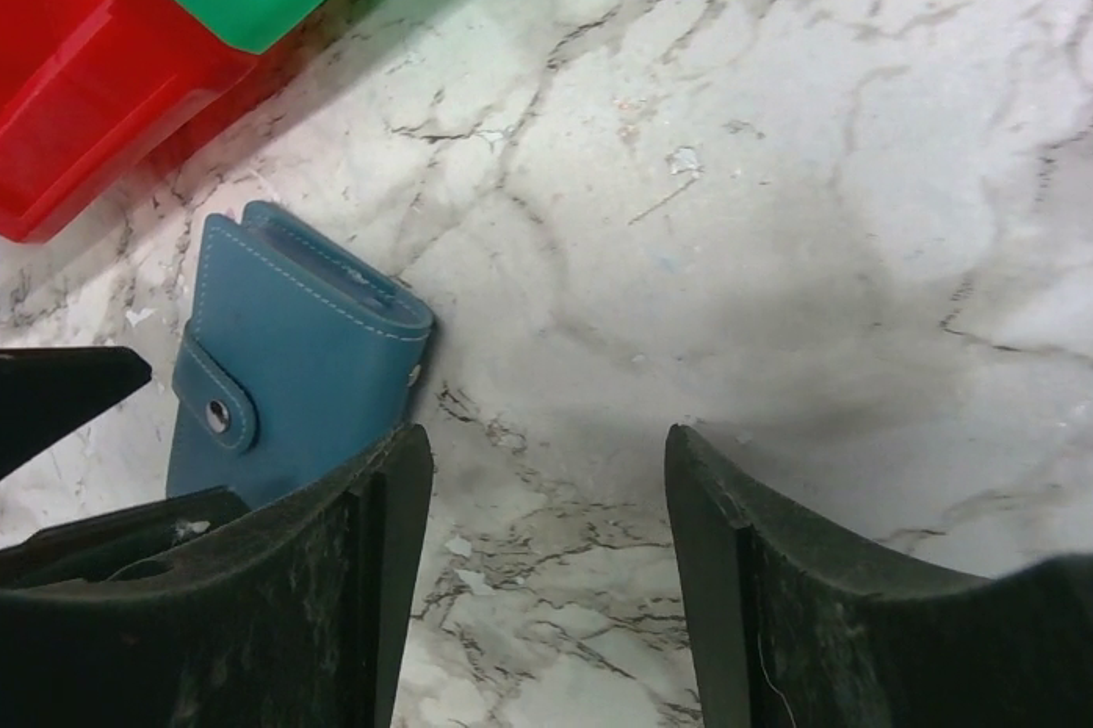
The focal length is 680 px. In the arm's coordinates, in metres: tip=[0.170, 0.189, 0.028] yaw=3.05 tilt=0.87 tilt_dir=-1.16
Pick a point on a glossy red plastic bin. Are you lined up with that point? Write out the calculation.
Glossy red plastic bin: at (60, 66)
Going straight down, the gripper lands at: (582, 426)
Offset right in the picture ≈ -0.116 m
Offset up in the picture ≈ 0.089 m
Picture right, in the arm's axes = (cos(yaw), sin(yaw)) = (cos(3.05), sin(3.05)) = (-0.996, 0.091)
Picture up, in the arm's axes = (-sin(yaw), cos(yaw)) = (-0.091, -0.996)
Move = offset right * picture right + offset up * picture up = -0.116 * (-0.996, 0.091) + 0.089 * (-0.091, -0.996) = (0.107, -0.099) m
Target = tip + move = (0.170, 0.189) + (0.107, -0.099) = (0.277, 0.090) m
Length of the move = sqrt(0.107^2 + (-0.099)^2) = 0.146 m
Lined up (within 0.02 m)? 0.146 >= 0.02, so no
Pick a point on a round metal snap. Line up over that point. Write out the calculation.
Round metal snap: at (216, 414)
Going straight down, the gripper lands at: (582, 426)
Offset right in the picture ≈ -0.102 m
Offset up in the picture ≈ -0.002 m
Picture right, in the arm's axes = (cos(yaw), sin(yaw)) = (cos(3.05), sin(3.05)) = (-0.996, 0.091)
Picture up, in the arm's axes = (-sin(yaw), cos(yaw)) = (-0.091, -0.996)
Move = offset right * picture right + offset up * picture up = -0.102 * (-0.996, 0.091) + (-0.002) * (-0.091, -0.996) = (0.102, -0.007) m
Target = tip + move = (0.170, 0.189) + (0.102, -0.007) = (0.272, 0.182) m
Length of the move = sqrt(0.102^2 + (-0.007)^2) = 0.102 m
Lined up before moving (within 0.02 m)? 0.102 >= 0.02, so no
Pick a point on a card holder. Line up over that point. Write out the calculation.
Card holder: at (309, 329)
Going straight down, the gripper lands at: (582, 426)
Offset right in the picture ≈ -0.065 m
Offset up in the picture ≈ 0.023 m
Picture right, in the arm's axes = (cos(yaw), sin(yaw)) = (cos(3.05), sin(3.05)) = (-0.996, 0.091)
Picture up, in the arm's axes = (-sin(yaw), cos(yaw)) = (-0.091, -0.996)
Move = offset right * picture right + offset up * picture up = -0.065 * (-0.996, 0.091) + 0.023 * (-0.091, -0.996) = (0.063, -0.029) m
Target = tip + move = (0.170, 0.189) + (0.063, -0.029) = (0.233, 0.160) m
Length of the move = sqrt(0.063^2 + (-0.029)^2) = 0.069 m
Lined up before moving (within 0.02 m)? 0.069 >= 0.02, so no
